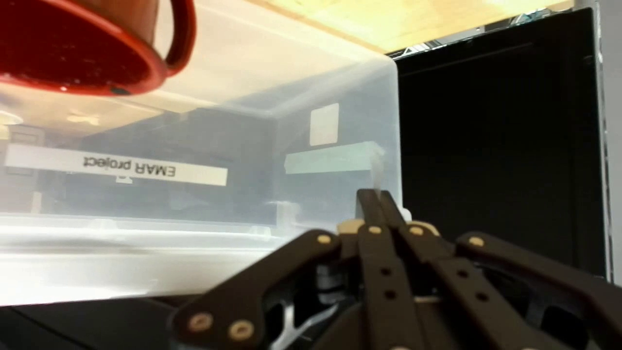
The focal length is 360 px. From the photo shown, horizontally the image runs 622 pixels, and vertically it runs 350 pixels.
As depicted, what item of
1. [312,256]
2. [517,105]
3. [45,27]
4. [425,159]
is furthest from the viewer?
[425,159]

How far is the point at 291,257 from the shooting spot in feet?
0.356

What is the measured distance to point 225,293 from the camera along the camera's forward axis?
9.2cm

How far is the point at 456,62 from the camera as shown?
562 millimetres

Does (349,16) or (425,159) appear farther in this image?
(425,159)

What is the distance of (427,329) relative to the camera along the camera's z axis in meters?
0.085

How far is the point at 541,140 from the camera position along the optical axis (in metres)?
0.472

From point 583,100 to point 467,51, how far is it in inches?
6.88

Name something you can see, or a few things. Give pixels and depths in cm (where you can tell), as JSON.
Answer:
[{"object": "handle", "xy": [188, 29], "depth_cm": 15.2}, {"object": "translucent strip", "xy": [377, 167]}]

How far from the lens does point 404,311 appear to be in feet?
0.262

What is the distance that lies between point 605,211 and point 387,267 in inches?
18.17

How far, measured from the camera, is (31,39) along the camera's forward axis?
13.3 centimetres

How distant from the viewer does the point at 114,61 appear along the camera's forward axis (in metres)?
0.135

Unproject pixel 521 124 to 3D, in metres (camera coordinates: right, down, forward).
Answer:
(0.288, -0.070, 0.489)

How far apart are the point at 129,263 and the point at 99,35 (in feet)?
0.301

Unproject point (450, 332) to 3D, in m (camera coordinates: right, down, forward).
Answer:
(0.033, 0.037, 0.084)

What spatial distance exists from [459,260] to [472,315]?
24mm
